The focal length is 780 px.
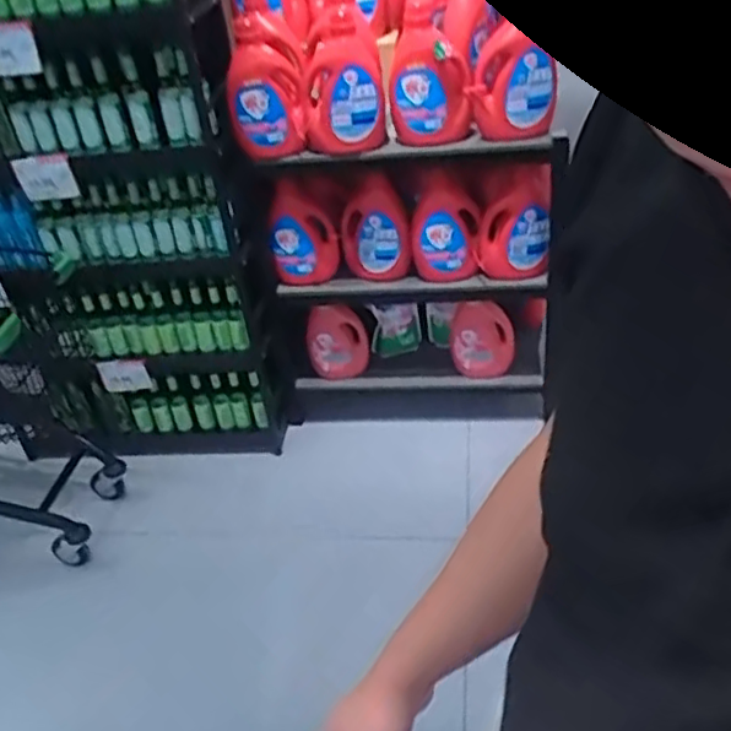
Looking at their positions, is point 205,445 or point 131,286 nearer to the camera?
point 131,286

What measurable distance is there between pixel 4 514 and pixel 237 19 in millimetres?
1486

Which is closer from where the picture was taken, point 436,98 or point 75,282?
point 436,98

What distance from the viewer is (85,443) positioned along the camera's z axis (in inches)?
107.19

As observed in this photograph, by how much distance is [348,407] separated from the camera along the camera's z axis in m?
2.468

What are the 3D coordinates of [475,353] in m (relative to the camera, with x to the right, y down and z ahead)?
(0.337, -0.036, 2.382)

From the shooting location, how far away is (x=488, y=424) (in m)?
2.436

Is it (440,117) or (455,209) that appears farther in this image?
(455,209)

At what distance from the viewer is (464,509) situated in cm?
246.5

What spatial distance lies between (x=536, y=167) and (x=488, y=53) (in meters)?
0.315

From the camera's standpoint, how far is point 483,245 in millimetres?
2100

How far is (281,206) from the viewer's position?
6.940ft

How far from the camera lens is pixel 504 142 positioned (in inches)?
76.63

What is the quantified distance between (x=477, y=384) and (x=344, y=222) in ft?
2.172

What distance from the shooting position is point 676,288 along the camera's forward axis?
0.819 ft

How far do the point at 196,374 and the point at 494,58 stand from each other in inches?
47.97

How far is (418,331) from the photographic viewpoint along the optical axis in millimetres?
2532

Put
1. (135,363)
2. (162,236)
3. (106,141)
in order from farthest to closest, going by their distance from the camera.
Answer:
(135,363) → (162,236) → (106,141)

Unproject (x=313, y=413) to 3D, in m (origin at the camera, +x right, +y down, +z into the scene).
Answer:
(-0.168, 0.156, 2.497)

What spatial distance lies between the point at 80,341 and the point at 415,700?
1821 mm

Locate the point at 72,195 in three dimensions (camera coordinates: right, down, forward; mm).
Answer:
(-732, -425, 1942)

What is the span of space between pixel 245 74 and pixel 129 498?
130.4 centimetres

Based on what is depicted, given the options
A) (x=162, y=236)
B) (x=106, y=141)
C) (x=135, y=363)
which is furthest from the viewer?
(x=135, y=363)
